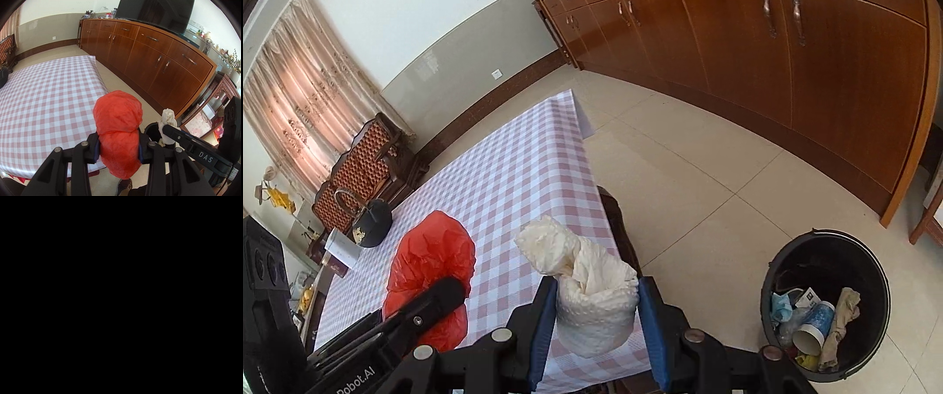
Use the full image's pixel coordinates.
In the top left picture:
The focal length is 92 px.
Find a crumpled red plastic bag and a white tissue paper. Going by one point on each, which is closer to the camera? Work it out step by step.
Crumpled red plastic bag: pixel (118, 120), depth ≈ 8.6 cm
White tissue paper: pixel (167, 120), depth ≈ 13.5 cm
Comparison: 8.6 < 13.5
Answer: crumpled red plastic bag
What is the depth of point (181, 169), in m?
0.042
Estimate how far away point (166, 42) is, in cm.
57.9
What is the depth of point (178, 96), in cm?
68.7
